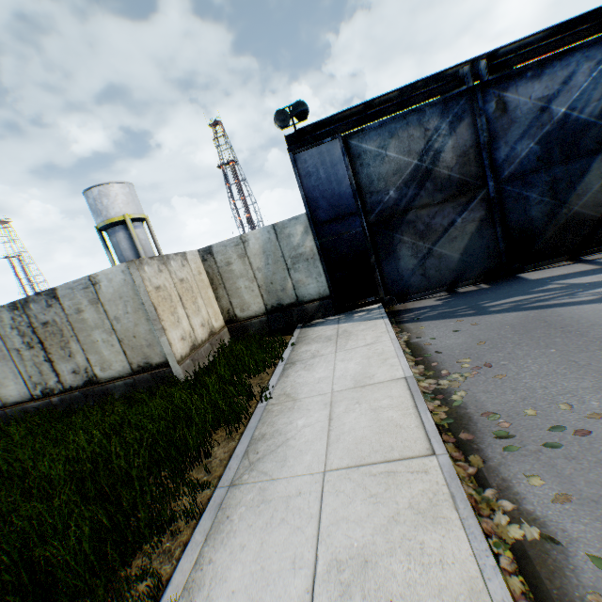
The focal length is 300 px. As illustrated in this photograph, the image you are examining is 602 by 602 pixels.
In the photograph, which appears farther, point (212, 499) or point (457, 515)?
point (212, 499)

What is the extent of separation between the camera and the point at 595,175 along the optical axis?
855 centimetres

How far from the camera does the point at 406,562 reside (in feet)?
8.25

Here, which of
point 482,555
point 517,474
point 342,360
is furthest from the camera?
point 342,360

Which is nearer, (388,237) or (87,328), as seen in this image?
(87,328)

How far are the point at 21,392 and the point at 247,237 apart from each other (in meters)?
8.48

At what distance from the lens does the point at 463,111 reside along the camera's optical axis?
870 cm

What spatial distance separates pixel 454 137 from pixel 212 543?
10.8 meters

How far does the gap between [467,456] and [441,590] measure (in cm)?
162

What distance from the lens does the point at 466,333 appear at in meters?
6.62

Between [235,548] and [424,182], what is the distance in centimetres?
979

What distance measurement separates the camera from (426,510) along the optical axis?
289cm

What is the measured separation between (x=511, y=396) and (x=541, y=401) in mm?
344

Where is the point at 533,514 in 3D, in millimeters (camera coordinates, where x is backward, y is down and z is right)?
(-2762, 1955, 2136)

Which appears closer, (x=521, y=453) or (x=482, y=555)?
(x=482, y=555)

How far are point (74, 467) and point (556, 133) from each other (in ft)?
45.6

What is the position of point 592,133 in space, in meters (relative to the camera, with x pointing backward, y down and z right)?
(-8.34, -4.65, 8.07)

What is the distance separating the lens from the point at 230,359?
29.2 ft

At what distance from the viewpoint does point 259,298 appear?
428 inches

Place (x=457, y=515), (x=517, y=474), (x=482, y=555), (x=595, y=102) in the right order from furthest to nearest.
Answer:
1. (x=595, y=102)
2. (x=517, y=474)
3. (x=457, y=515)
4. (x=482, y=555)

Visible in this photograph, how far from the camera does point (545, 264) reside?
931cm

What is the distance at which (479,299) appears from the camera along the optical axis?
832 cm

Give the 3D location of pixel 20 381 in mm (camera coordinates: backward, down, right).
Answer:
(-9125, 2438, -8512)
